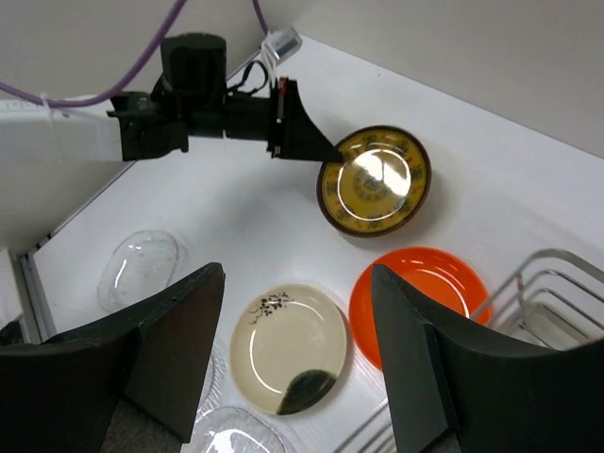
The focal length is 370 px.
How much more depth does the spot at pixel 363,21 have than the dish rack at 557,283 (centimeters)? -> approx. 19.7 centimetres
How much more depth does the spot at pixel 359,294 have than the spot at pixel 389,435 (centimeters)? -> approx. 7.4 centimetres
How much more depth does the spot at pixel 338,55 have than the spot at pixel 312,309 (centimeters)? -> approx. 23.2 centimetres
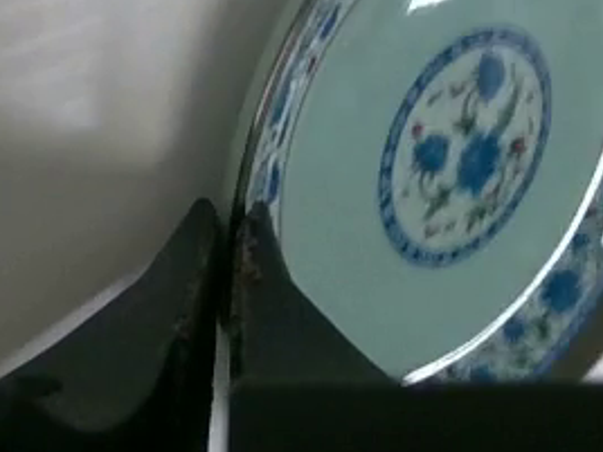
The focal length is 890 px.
How much more depth does the spot at pixel 514,55 have than the spot at pixel 284,365 (centimeters)? -> approx. 10.9 centimetres
